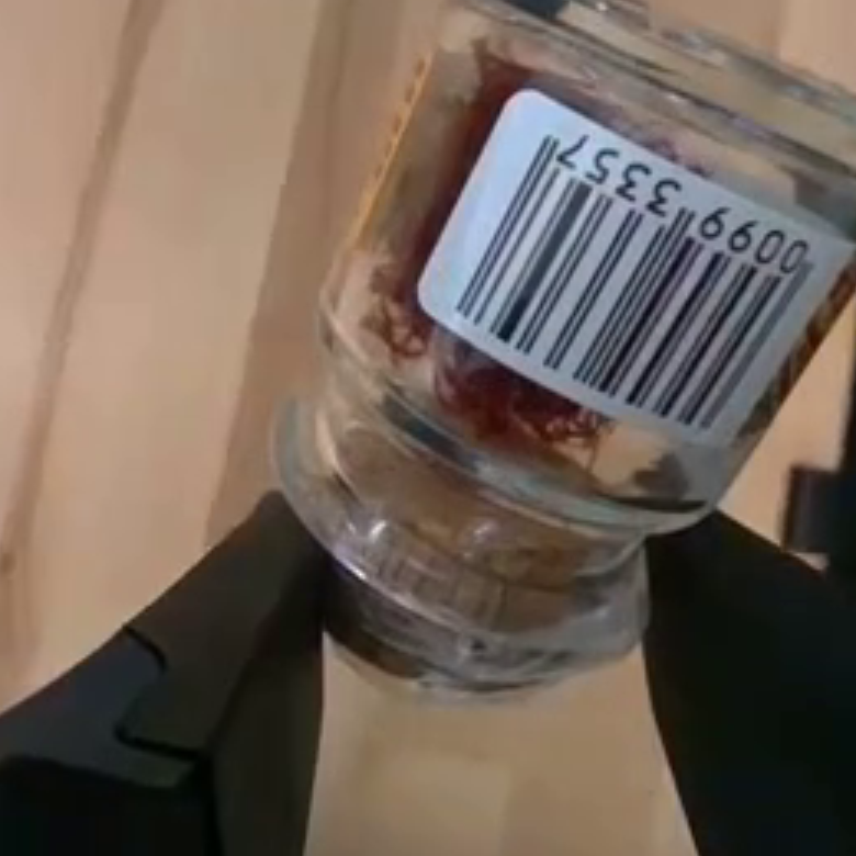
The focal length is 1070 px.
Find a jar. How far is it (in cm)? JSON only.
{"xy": [640, 195], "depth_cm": 7.3}
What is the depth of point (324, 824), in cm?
26.5
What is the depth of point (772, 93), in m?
0.073
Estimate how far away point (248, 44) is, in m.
0.273
